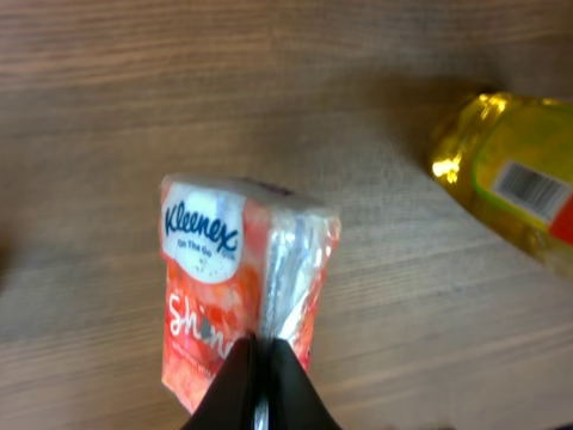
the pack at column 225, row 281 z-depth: 9.5 centimetres
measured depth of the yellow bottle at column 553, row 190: 15.8 centimetres
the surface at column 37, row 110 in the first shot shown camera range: 15.1 centimetres
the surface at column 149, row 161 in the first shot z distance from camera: 17.5 centimetres
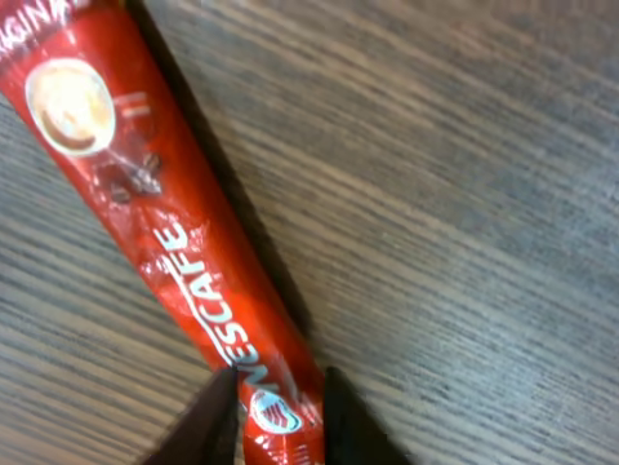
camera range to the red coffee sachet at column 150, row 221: 7.9 centimetres
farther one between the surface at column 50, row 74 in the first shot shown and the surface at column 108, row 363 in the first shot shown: The surface at column 108, row 363 in the first shot shown
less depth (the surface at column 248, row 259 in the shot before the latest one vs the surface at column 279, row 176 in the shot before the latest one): The surface at column 248, row 259 in the shot before the latest one
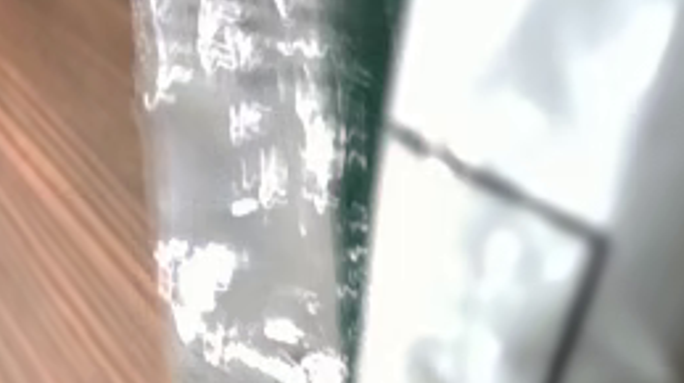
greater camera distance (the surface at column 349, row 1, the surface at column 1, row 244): The surface at column 1, row 244
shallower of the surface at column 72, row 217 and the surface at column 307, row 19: The surface at column 307, row 19
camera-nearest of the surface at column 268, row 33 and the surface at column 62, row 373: The surface at column 268, row 33
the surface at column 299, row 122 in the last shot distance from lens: 12.5 centimetres
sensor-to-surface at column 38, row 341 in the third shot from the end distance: 20.3 centimetres
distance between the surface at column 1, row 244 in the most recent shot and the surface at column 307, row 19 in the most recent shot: 18.5 centimetres
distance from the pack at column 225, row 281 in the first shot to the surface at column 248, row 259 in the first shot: 1.1 centimetres
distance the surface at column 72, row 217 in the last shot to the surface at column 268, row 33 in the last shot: 10.7 centimetres
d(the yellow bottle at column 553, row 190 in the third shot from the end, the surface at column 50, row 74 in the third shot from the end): 20.4 centimetres
